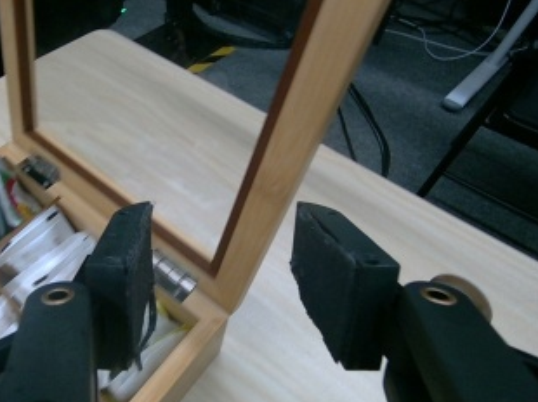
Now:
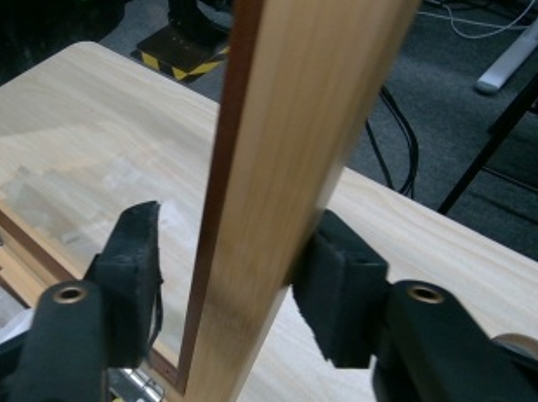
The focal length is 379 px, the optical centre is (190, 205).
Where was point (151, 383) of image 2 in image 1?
[186, 277]
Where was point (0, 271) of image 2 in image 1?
[59, 199]
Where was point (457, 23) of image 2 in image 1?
[429, 45]
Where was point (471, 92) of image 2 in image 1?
[438, 108]
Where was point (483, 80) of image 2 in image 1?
[449, 98]
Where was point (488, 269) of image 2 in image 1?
[435, 229]
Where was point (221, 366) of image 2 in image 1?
[248, 243]
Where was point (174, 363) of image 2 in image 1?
[207, 256]
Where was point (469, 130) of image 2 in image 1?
[435, 142]
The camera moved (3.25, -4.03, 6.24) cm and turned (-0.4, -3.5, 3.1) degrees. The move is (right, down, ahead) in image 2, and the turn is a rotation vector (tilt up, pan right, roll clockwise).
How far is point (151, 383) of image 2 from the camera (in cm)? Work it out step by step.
Match in image 1: (186, 277)
Lens distortion: small
Corrected for the turn = (186, 277) rotated by (0.4, 3.5, -3.1) degrees = (213, 274)
Parallax in y = 274 − 383 = -109 px
Pixels from centre = 274 − 205 = 69 px
Depth = (focal length × move down − pixels from centre × move ahead) ÷ parallax = (379 × (-4.03) − 69 × 6.24) ÷ (-109) = (-1527.37 − 430.56) ÷ (-109) = -1957.93 ÷ (-109) = 18.0 cm
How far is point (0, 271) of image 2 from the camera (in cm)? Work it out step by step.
Match in image 1: (59, 199)
Lens distortion: small
Corrected for the turn = (59, 199) rotated by (0.4, 3.5, -3.1) degrees = (84, 203)
Parallax in x = 84 − 0 = 84 px
Pixels from centre = 84 − 190 = -106 px
Depth = (focal length × move right − pixels from centre × move ahead) ÷ parallax = (379 × 3.25 − (-106) × 6.24) ÷ 84 = (1231.75 − (-661.44)) ÷ 84 = 1893.19 ÷ 84 = 22.5 cm
